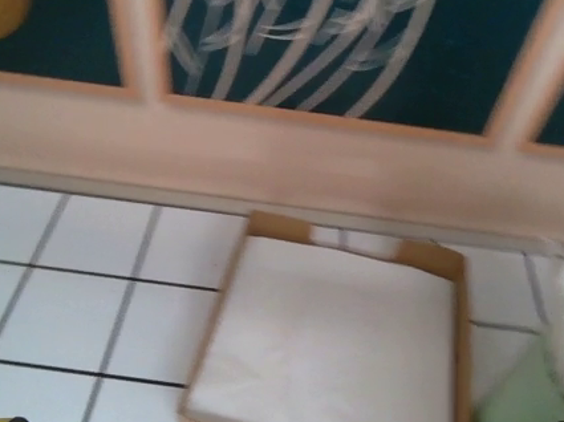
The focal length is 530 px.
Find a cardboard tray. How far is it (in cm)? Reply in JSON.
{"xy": [325, 357], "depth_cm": 43.3}
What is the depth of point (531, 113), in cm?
47.9
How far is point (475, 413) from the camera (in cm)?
39.3
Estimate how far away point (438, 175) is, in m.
0.545
